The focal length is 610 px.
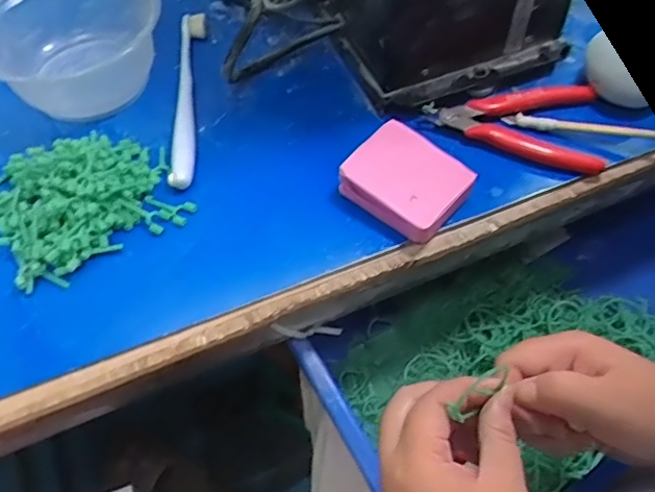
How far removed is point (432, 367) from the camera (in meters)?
0.46

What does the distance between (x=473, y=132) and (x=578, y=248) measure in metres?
0.17

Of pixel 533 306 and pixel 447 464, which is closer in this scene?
pixel 447 464

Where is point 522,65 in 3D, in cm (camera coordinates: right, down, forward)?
(14.4, -13.4, 45.1)

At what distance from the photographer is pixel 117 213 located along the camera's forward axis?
0.39m

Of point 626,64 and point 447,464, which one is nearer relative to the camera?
point 447,464

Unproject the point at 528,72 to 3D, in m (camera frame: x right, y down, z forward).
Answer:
(0.148, -0.128, 0.450)

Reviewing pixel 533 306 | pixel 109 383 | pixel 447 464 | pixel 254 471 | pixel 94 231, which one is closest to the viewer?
pixel 447 464

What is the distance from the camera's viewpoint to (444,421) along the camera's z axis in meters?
0.29

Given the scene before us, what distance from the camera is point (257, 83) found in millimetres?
475

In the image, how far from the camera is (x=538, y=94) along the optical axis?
43.7cm

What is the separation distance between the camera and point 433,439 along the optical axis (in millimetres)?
281

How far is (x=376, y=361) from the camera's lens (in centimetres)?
47.2

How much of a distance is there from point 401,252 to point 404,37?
0.15m

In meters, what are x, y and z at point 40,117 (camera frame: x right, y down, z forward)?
(-0.218, -0.097, 0.461)

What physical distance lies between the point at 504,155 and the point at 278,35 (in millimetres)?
217

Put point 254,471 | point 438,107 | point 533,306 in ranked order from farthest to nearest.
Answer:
point 254,471 → point 533,306 → point 438,107

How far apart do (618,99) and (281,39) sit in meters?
0.26

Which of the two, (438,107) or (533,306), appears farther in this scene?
(533,306)

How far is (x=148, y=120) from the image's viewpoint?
0.45m

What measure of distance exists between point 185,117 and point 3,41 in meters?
0.16

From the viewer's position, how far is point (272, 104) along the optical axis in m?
0.47

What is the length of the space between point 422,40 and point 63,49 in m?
0.29
